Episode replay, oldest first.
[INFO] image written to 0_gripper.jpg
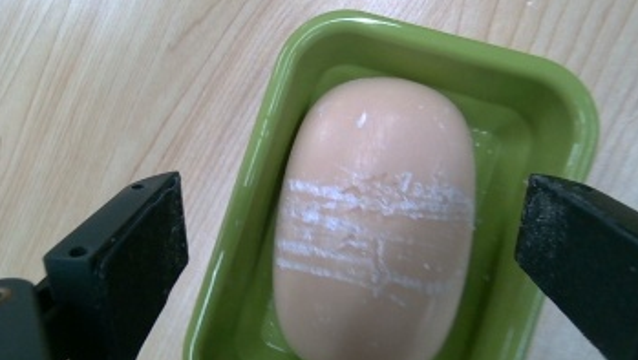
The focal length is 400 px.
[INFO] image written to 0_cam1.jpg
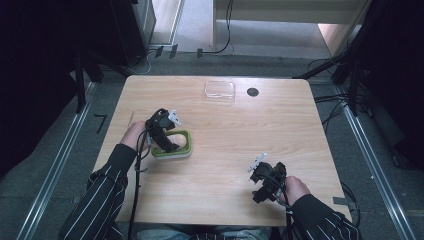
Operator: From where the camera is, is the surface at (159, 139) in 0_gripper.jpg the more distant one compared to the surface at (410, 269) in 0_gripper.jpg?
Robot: yes
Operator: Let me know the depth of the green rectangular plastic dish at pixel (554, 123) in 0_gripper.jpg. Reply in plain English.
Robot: Estimated at 12.0 cm.
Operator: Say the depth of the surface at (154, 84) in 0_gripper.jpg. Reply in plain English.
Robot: The camera is 16.5 cm from the surface at (154, 84) in 0_gripper.jpg.
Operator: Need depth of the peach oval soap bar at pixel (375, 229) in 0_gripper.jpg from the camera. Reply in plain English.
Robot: Looks like 11.3 cm.
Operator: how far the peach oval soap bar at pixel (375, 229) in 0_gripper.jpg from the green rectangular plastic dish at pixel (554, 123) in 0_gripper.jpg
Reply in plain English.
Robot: Somewhere around 6.3 cm.
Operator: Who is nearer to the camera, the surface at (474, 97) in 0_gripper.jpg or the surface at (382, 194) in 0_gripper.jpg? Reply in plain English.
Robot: The surface at (382, 194) in 0_gripper.jpg sits closer.
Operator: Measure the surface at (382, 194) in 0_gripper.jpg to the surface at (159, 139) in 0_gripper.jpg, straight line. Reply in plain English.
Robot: The distance is about 10.0 cm.
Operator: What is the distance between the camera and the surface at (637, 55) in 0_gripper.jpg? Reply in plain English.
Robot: 14.0 cm from the camera.
